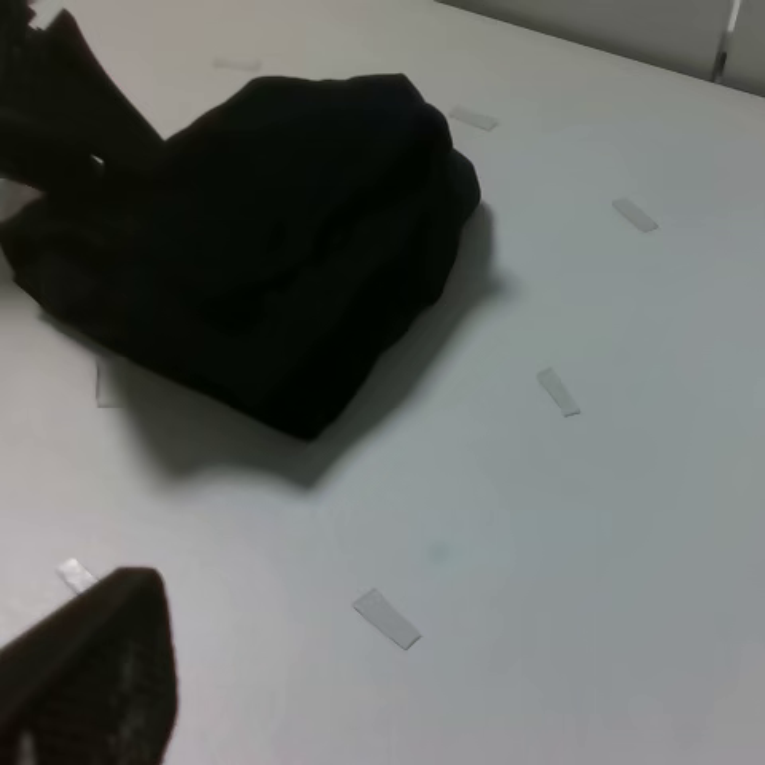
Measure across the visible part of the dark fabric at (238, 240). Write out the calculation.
Real size ≈ 17.2 cm
Edge pixels: (135, 361), (379, 76)
Size in pixels = √((379 - 135)² + (361 - 76)²) = 375 px
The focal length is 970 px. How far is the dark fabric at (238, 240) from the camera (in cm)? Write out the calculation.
Distance = focal length × real size / size in pixels = 970 × 17.2 / 375 = 44.5 cm
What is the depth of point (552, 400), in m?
0.468
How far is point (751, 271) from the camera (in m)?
0.541
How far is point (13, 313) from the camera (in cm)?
46.6
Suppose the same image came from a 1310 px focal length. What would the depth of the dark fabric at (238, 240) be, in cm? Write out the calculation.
Distance = focal length × real size / size in pixels = 1310 × 17.2 / 375 = 60.1 cm
